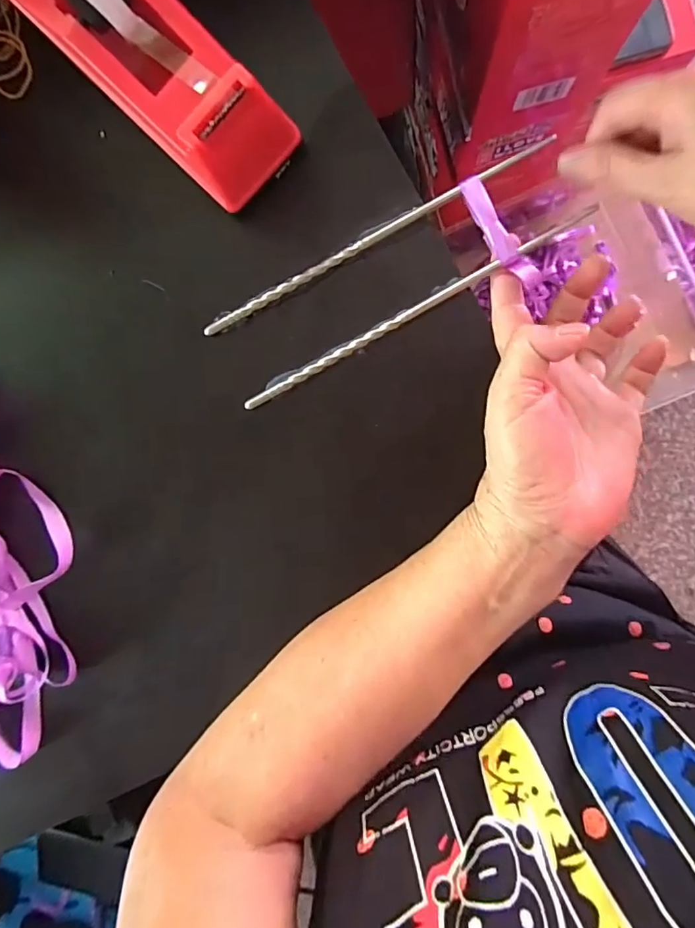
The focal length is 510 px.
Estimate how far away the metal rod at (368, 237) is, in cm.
28.6
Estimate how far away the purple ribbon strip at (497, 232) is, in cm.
27.7
